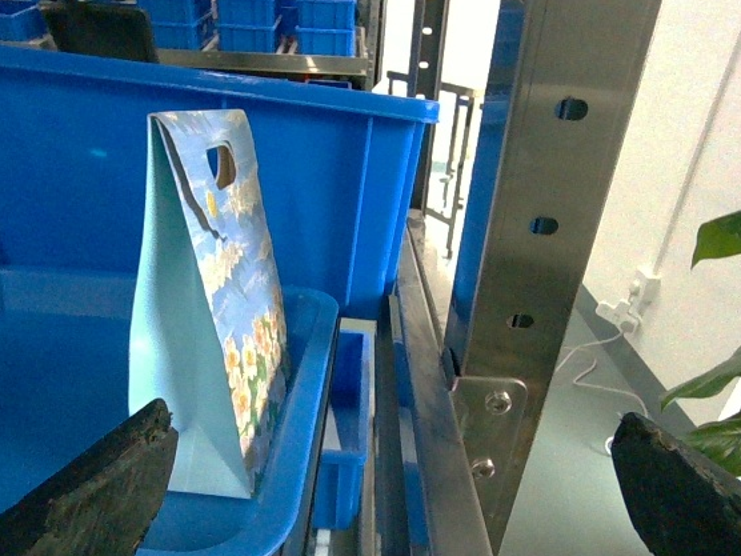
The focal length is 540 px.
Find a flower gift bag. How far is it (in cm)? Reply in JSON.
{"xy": [207, 340], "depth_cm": 20.3}
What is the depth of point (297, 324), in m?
0.383
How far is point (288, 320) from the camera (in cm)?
38.5
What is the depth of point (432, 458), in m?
0.244
